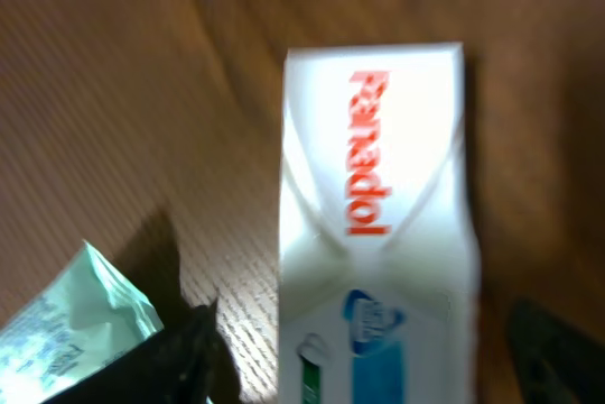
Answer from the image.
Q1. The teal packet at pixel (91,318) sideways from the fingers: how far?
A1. 0.081 meters to the left, approximately.

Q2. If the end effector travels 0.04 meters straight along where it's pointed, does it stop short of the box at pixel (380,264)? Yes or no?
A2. No.

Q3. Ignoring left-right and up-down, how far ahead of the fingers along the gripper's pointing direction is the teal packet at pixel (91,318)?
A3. 0.014 meters in the pointing direction.

